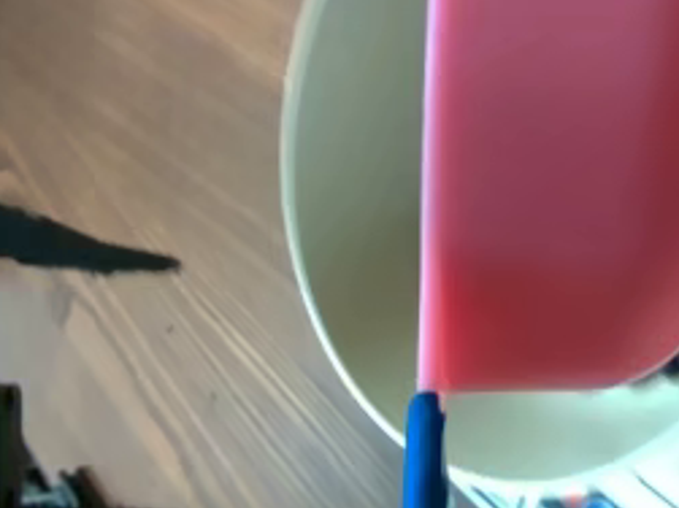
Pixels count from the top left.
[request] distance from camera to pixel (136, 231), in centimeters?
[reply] 60.4 centimeters
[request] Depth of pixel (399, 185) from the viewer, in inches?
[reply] 11.5 inches
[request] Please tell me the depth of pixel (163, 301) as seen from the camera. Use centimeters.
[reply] 57.7 centimeters
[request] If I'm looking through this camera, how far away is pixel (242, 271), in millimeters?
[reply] 501 millimeters
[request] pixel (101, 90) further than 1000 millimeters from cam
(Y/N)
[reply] N
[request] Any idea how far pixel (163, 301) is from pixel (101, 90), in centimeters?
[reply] 16.2 centimeters
